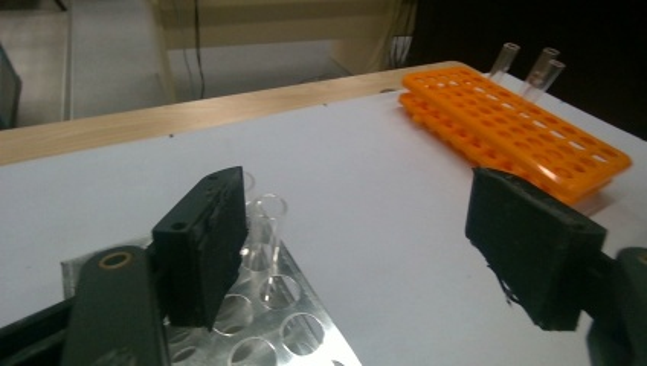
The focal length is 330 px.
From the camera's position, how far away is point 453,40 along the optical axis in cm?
138.2

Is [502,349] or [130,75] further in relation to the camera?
[130,75]

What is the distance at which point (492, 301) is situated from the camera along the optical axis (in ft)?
0.831

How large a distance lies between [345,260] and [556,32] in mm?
1204

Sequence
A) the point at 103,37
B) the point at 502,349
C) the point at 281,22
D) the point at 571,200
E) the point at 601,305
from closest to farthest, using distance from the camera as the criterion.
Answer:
the point at 601,305, the point at 502,349, the point at 571,200, the point at 281,22, the point at 103,37

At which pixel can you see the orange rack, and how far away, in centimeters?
(519, 130), 36.2 centimeters

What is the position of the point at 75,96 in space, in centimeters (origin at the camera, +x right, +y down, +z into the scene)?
(-123.9, -43.2, 164.2)

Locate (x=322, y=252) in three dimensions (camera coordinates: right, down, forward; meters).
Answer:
(-0.001, 0.056, 0.270)

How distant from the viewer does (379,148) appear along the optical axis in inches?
15.30

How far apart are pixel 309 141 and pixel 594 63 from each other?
1.057 meters

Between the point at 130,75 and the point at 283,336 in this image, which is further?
the point at 130,75

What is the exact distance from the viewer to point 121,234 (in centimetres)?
25.9

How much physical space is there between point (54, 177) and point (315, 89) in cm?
35.7

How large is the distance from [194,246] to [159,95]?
75.81 inches

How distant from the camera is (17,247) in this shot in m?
0.240

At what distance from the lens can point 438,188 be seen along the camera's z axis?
347mm

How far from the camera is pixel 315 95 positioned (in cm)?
51.0

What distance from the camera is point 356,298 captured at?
242mm
